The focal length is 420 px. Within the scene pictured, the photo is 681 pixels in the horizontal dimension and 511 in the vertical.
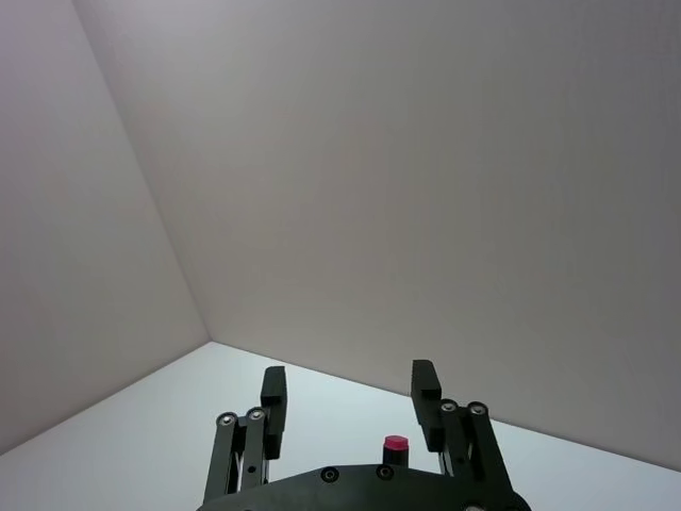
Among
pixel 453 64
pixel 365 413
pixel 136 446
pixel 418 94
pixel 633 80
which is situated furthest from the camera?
pixel 136 446

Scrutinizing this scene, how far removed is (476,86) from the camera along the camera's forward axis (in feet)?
1.079

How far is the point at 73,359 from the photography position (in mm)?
743

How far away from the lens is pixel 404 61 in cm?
36.3

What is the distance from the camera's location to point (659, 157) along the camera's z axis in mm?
264

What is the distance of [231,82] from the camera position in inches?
21.09

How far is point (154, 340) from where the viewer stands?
84.3cm

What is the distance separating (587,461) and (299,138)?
435 millimetres

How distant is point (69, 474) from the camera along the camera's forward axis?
0.590 m

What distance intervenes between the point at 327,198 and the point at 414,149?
5.65 inches

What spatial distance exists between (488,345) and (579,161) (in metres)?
0.201

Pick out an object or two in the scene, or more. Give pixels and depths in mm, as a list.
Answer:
- red-capped marker (395, 444): 204 mm

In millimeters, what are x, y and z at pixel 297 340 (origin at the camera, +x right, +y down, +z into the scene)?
(-66, 138, 686)

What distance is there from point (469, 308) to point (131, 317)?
0.665 m

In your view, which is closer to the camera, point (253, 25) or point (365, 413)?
point (253, 25)

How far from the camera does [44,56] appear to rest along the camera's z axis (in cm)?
69.8

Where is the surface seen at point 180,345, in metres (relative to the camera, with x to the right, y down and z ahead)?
(-0.331, 0.189, 0.879)

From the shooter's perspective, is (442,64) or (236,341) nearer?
(442,64)
